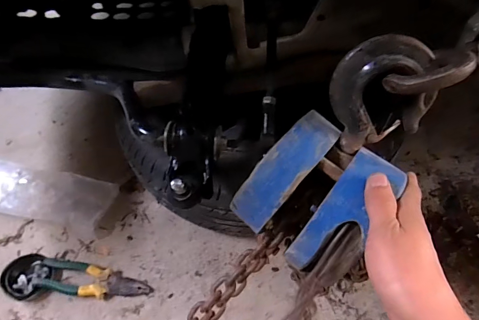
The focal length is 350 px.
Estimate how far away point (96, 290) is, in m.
0.605
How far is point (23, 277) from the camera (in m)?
0.610
